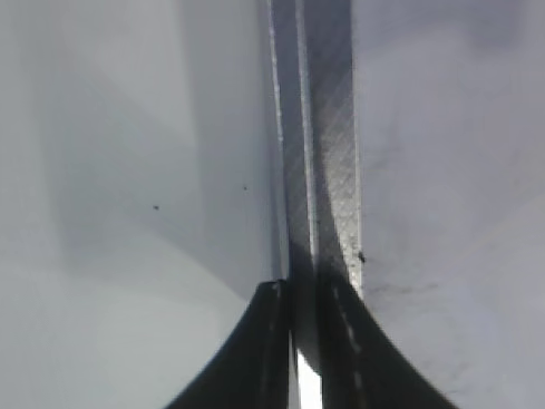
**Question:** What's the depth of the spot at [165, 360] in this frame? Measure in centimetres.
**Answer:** 12.8 cm.

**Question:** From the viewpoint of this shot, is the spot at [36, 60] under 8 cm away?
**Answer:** No.

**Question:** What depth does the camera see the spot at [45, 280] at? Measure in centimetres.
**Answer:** 11.8 cm.

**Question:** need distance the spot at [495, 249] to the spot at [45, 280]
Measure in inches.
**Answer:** 3.8 in.

